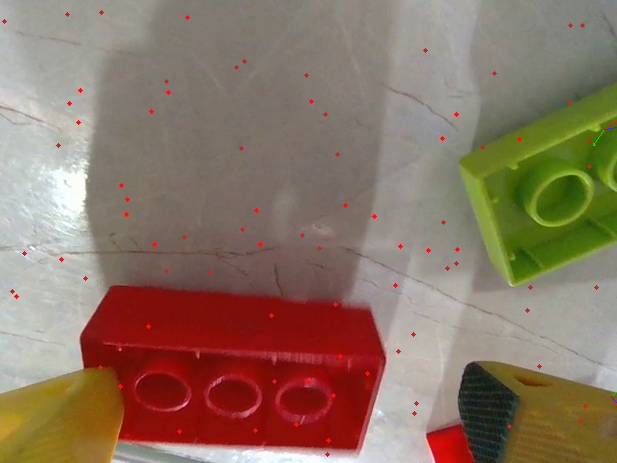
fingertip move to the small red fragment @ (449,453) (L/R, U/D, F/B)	Right by 5.2 cm / down by 5.3 cm / forward by 2.2 cm.
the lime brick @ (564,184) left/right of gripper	Right.
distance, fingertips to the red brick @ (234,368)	1.3 cm.
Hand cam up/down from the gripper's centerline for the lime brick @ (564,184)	Up.
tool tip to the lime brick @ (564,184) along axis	1.7 cm.
